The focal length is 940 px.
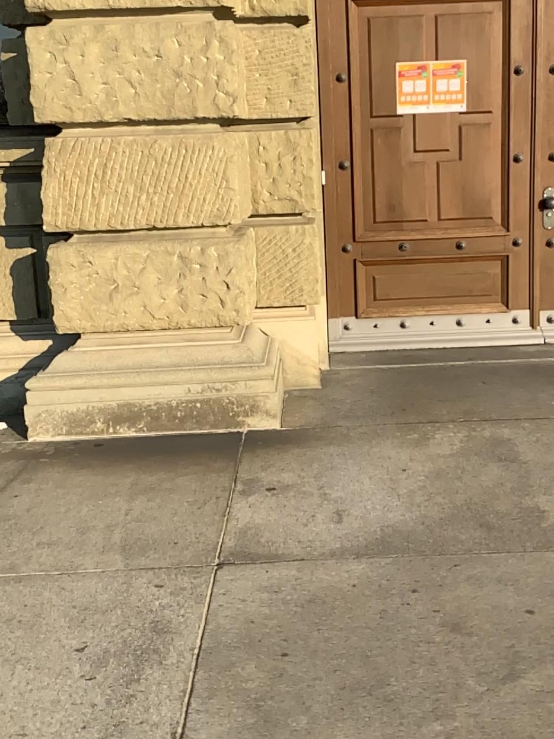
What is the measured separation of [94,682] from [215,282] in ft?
7.61

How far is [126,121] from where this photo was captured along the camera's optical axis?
443 cm

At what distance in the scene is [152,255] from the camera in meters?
4.57

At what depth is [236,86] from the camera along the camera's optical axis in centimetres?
447

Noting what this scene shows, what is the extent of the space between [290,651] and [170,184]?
248 centimetres

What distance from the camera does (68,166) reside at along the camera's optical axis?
14.8 feet

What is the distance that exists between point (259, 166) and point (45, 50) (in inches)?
45.5

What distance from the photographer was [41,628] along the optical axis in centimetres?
294

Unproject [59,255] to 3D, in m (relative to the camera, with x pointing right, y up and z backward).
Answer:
(-1.06, 0.56, -4.62)

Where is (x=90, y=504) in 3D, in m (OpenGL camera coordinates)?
(-0.74, -0.53, -3.83)

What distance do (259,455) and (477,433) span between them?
1.02 meters

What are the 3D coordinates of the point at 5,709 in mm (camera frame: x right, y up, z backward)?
(-704, -881, -2576)

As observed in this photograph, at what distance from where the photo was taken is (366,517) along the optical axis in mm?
3574

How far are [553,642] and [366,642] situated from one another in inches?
20.7

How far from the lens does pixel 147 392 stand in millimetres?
4401

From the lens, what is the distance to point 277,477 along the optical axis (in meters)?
4.01

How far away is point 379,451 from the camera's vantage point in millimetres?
4245
